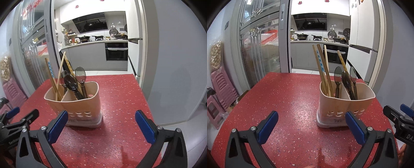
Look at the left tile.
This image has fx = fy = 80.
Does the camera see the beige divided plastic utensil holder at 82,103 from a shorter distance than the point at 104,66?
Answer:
yes
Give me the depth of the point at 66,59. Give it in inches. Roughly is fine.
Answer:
Estimated at 9 inches.
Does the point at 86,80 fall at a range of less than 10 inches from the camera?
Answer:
no
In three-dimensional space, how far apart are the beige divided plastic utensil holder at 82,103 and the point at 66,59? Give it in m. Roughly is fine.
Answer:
I get 0.15 metres.
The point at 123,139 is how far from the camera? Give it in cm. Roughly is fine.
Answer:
19 centimetres.
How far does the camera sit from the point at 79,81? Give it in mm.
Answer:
I'd say 222 millimetres.
